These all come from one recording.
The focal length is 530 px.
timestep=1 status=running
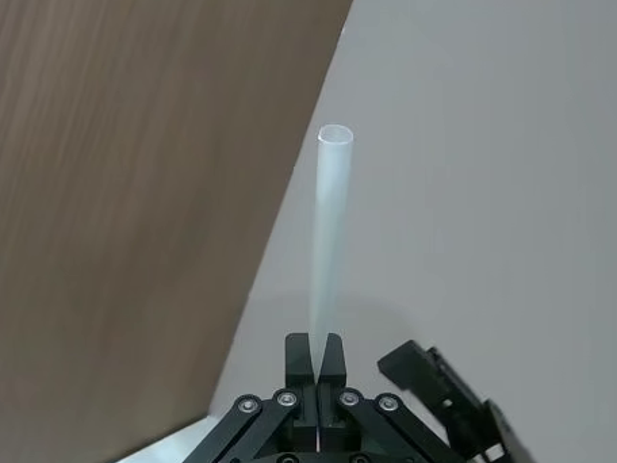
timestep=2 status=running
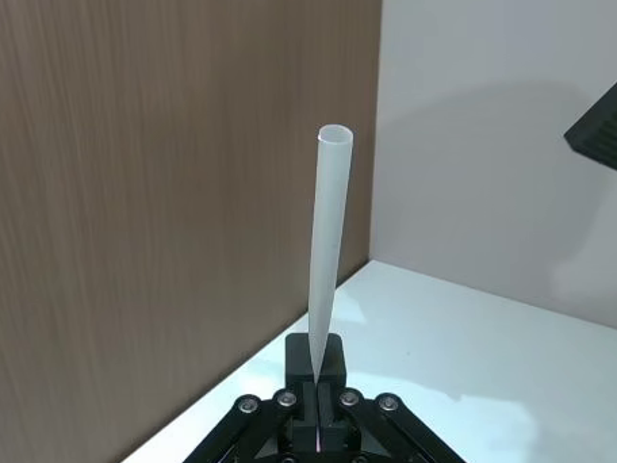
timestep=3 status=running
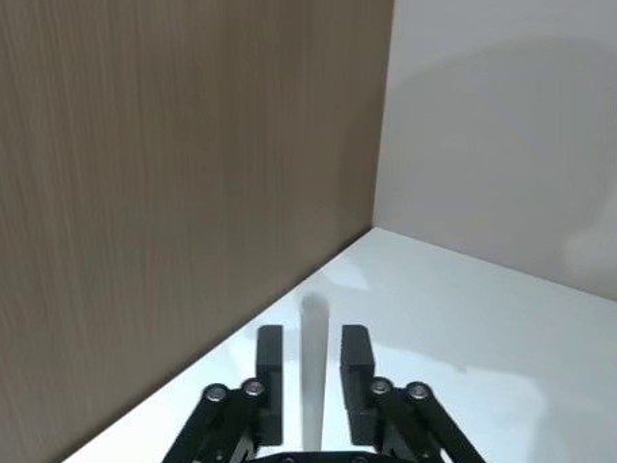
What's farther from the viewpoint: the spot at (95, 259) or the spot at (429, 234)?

spot at (429, 234)

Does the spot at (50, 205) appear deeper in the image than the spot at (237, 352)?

No.

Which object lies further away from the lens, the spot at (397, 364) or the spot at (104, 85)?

spot at (397, 364)

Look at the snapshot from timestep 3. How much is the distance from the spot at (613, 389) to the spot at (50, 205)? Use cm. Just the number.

48.5

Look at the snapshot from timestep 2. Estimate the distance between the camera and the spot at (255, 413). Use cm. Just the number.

15.0

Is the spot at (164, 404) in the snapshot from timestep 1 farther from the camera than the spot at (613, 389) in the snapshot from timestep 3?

Yes.

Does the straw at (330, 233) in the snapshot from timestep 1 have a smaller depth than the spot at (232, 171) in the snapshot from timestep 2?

Yes.

